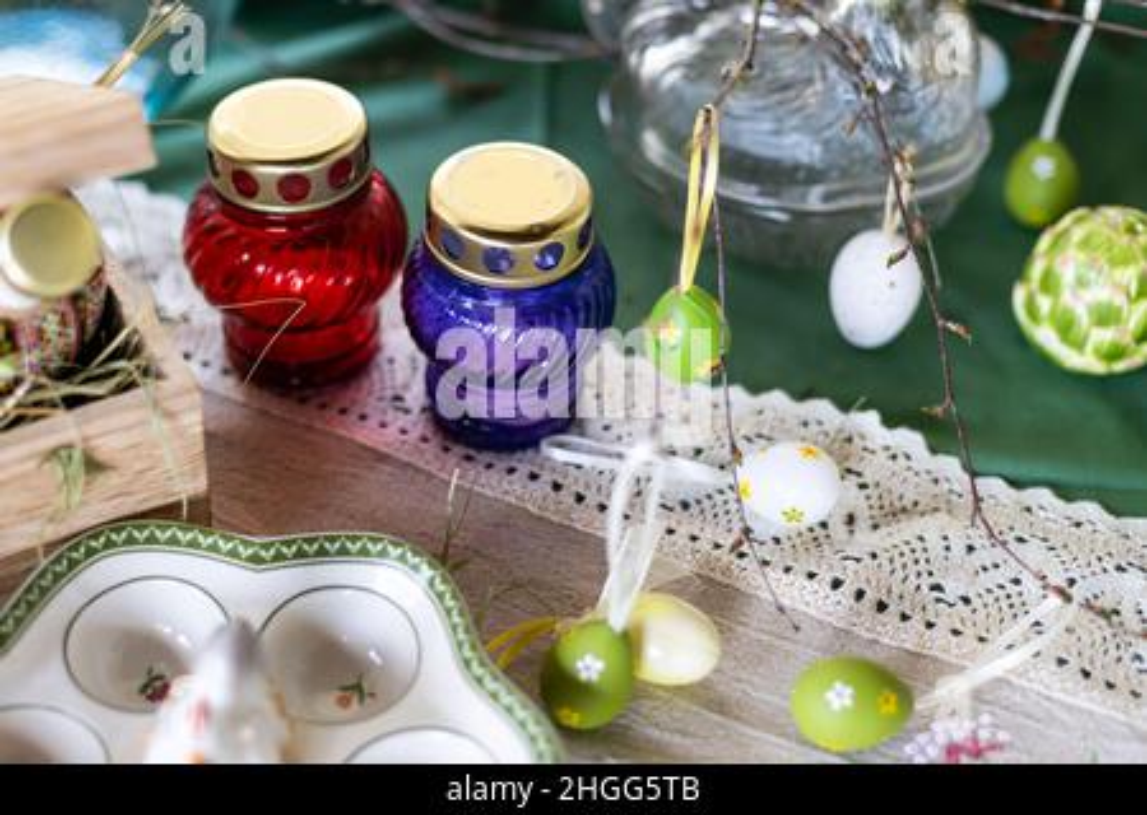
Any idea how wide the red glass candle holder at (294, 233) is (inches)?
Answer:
About 3.4 inches.
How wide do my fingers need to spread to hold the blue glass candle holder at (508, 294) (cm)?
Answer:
About 8.2 centimeters.
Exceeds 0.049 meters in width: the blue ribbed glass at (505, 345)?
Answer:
Yep.
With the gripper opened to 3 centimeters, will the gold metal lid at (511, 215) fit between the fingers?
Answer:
Nope.
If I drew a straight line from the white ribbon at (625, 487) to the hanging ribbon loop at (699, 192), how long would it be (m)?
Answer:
About 0.157 meters.
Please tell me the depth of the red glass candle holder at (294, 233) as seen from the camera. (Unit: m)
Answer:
About 0.965 meters.
